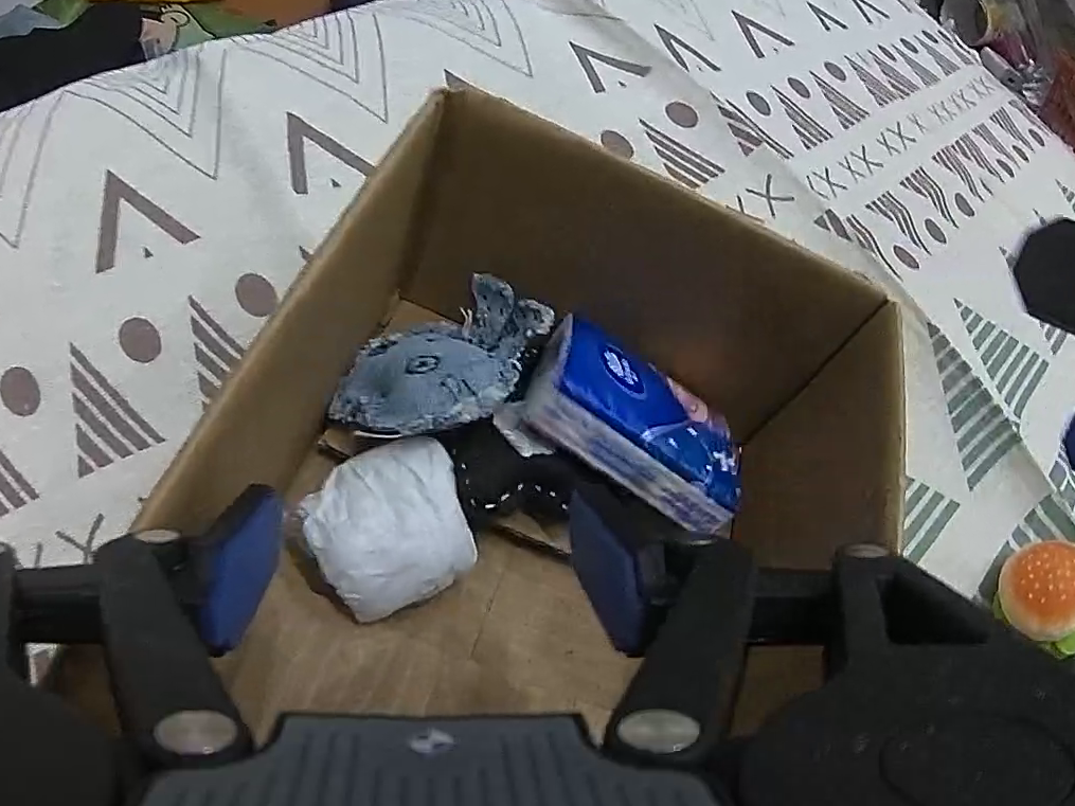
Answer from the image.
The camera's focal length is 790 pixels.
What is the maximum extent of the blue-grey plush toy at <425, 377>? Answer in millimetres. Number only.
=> 70
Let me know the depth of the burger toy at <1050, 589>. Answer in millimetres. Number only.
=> 218
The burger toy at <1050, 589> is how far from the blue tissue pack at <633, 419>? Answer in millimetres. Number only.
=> 194
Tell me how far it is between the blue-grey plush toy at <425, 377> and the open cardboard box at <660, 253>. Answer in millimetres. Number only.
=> 79
